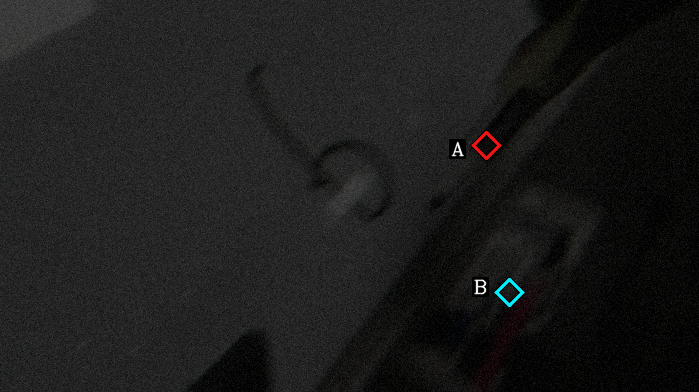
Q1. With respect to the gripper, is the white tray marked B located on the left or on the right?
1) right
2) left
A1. 1) right

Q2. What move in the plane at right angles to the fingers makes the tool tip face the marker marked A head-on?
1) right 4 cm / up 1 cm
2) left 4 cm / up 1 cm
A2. 1) right 4 cm / up 1 cm

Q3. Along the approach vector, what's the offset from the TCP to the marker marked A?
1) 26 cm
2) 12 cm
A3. 2) 12 cm

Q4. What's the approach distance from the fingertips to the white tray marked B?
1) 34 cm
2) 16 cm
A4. 1) 34 cm

